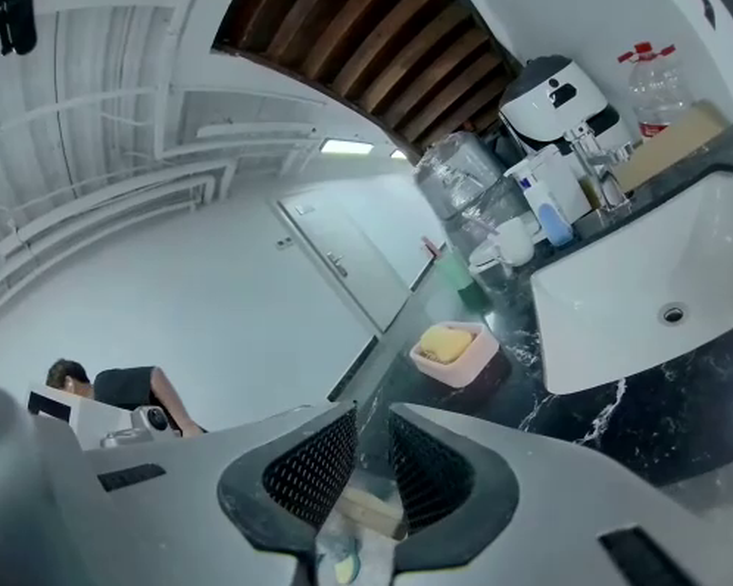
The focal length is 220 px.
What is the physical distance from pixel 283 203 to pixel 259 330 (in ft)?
4.772

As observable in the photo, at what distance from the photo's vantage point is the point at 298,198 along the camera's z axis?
8.234 feet

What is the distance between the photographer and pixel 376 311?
8.483 feet

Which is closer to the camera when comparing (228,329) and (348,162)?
(228,329)

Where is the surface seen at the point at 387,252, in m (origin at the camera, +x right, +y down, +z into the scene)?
(0.307, -0.586, 3.172)

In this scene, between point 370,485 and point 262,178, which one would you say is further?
point 262,178

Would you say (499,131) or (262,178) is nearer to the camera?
(499,131)

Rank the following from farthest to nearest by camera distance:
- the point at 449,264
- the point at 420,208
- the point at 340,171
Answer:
the point at 420,208
the point at 340,171
the point at 449,264

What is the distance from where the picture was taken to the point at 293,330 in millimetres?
1909

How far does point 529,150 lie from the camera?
1.001 m

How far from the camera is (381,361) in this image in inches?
88.03

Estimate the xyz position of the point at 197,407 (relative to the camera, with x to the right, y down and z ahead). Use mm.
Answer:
(-1173, 789, 1241)

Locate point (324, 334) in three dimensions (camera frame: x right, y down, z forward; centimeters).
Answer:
(-39.9, 39.9, 207.7)

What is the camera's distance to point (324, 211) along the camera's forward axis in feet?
8.883

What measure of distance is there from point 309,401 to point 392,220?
116.81 inches

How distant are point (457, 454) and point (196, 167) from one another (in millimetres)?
2195

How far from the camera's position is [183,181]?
1412 millimetres

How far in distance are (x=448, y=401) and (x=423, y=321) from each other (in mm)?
287

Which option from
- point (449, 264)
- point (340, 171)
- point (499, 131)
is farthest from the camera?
point (340, 171)

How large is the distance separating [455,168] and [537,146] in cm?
49.4

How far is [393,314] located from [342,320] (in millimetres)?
765

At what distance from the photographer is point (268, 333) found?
1.764 m

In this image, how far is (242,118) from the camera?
155.4cm
